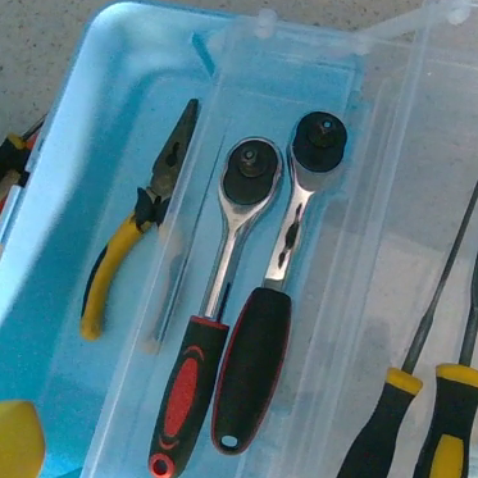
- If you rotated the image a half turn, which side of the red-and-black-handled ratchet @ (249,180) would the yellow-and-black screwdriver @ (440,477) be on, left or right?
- left
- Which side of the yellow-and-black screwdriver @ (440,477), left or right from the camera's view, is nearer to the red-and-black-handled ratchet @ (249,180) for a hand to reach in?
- left
